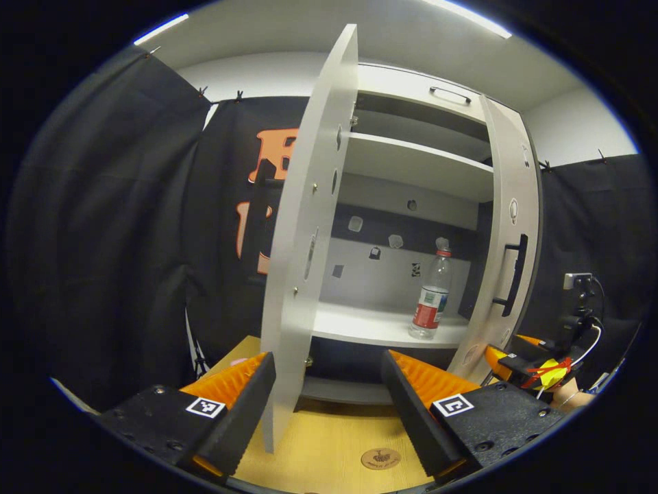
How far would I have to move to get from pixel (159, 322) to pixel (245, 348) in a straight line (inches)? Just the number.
14.0
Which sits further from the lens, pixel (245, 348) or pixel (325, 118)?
pixel (245, 348)
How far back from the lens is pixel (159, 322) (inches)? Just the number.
23.3
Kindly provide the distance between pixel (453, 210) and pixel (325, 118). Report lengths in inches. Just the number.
25.4
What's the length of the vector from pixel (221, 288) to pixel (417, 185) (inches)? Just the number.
33.3
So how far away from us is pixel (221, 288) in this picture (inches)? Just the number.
31.2
